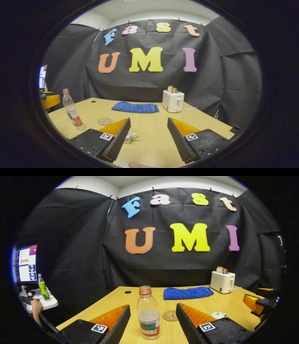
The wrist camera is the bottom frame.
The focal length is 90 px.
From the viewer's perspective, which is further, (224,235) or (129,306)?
(224,235)

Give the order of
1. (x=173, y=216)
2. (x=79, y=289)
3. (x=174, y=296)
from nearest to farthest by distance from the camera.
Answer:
(x=174, y=296) → (x=79, y=289) → (x=173, y=216)

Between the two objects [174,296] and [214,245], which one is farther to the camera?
[214,245]

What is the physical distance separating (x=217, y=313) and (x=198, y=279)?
1.792 ft

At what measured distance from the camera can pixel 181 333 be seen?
18.7 cm

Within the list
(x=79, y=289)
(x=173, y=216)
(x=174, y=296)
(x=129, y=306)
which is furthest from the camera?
(x=173, y=216)

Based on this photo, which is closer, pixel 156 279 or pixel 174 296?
pixel 174 296

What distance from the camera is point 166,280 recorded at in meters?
0.723

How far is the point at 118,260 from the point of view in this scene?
2.629ft

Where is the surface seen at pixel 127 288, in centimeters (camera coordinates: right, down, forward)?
(-18.6, 26.8, 70.9)

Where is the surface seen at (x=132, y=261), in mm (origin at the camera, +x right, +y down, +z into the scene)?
(-144, 17, 773)

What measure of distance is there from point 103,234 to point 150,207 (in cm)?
58.1

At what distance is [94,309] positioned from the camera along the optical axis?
0.337 metres

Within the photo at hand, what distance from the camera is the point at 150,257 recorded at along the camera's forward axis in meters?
0.748

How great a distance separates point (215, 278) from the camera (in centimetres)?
54.3

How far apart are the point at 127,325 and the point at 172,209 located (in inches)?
39.88

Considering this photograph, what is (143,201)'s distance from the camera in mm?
828

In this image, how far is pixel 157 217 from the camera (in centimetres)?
78.3

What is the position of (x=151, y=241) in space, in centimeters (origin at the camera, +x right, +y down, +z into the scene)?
(1.6, -17.5, 76.3)

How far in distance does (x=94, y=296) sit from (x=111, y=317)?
0.802 metres

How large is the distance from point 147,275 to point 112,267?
0.364 meters

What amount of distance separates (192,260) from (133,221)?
69.5 cm

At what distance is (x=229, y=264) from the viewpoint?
597 mm
